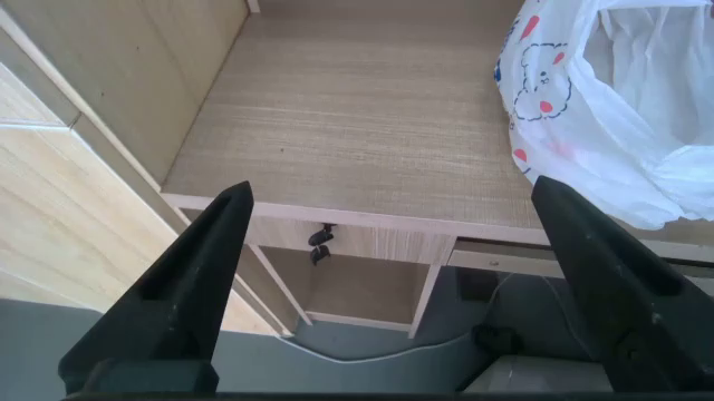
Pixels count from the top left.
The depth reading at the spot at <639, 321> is 77 mm.
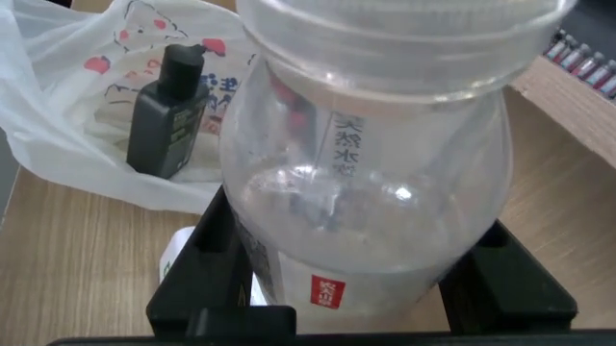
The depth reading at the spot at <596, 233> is 318 mm.
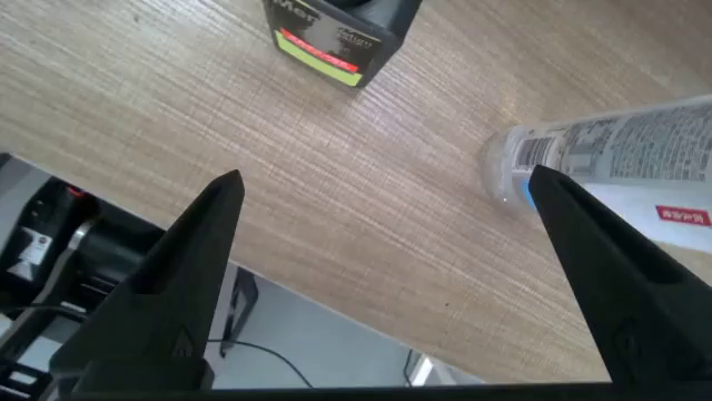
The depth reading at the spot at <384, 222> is 264 mm.
